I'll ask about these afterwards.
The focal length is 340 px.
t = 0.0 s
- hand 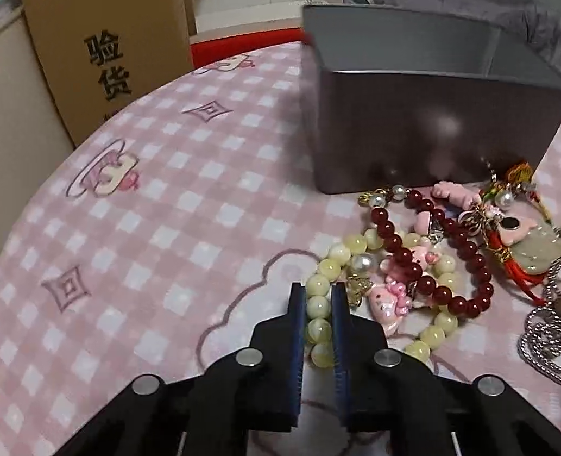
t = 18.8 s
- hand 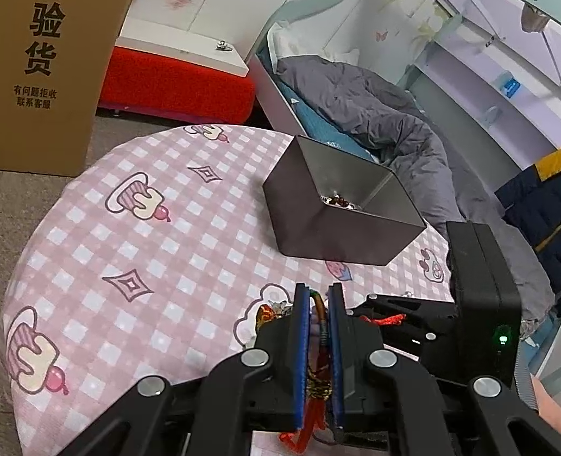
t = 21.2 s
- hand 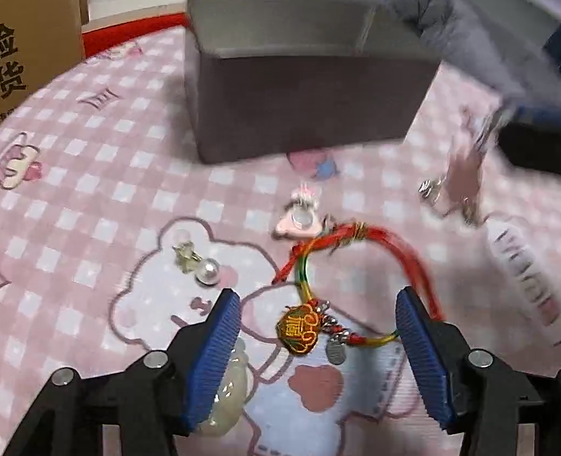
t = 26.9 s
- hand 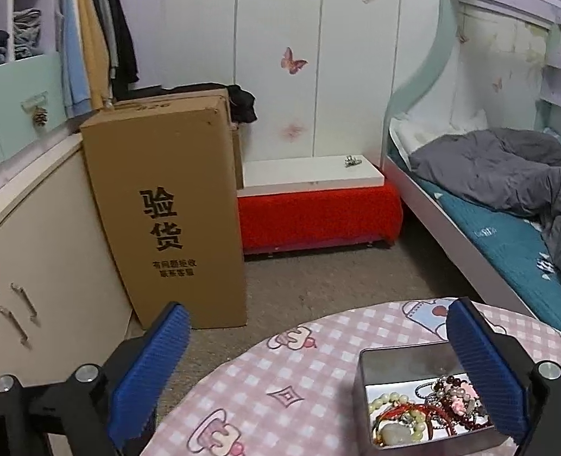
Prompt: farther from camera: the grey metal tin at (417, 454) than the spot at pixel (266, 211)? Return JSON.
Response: {"estimate": false}

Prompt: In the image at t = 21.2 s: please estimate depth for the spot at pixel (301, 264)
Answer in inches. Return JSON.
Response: {"estimate_in": 5.9}

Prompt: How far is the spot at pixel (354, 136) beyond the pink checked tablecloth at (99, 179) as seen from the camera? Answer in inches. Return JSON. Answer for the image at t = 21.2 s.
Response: {"estimate_in": 1.4}

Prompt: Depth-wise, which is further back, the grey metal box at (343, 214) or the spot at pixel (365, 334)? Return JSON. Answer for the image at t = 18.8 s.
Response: {"estimate": "grey metal box at (343, 214)"}

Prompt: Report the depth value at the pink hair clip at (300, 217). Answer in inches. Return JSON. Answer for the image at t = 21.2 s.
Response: {"estimate_in": 6.3}

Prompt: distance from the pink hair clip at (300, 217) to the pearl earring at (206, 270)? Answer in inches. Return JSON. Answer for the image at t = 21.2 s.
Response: {"estimate_in": 2.0}

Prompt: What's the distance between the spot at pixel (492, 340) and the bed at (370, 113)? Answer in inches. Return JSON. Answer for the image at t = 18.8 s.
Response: {"estimate_in": 54.0}

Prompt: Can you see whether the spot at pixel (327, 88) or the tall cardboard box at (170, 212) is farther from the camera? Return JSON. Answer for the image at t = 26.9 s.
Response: {"estimate": "spot at pixel (327, 88)"}

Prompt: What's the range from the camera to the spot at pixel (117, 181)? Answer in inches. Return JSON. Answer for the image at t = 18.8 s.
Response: {"estimate_in": 9.8}

